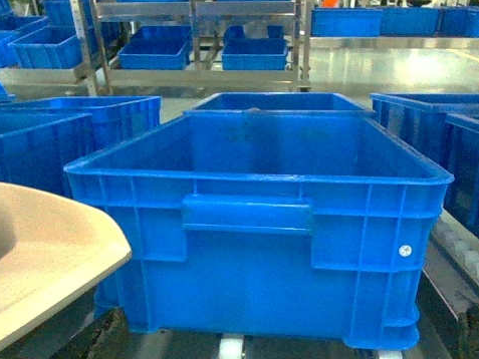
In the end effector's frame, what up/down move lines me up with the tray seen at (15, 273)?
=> Down: 10.2 cm.
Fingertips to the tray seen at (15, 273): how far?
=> About 26.1 cm.
